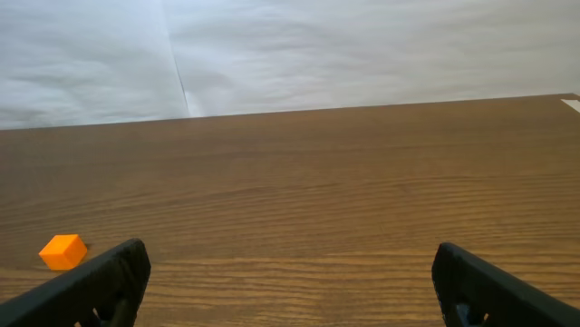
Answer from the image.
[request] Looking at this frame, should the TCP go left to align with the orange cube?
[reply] Yes.
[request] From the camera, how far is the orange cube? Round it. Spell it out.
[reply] Thirty-one centimetres.
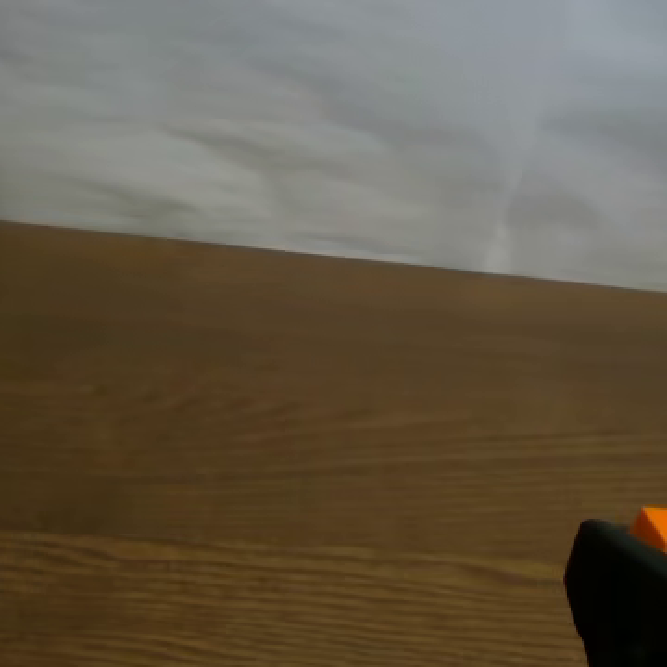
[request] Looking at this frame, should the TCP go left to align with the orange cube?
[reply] No.
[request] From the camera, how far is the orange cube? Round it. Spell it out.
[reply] Thirty-three centimetres.
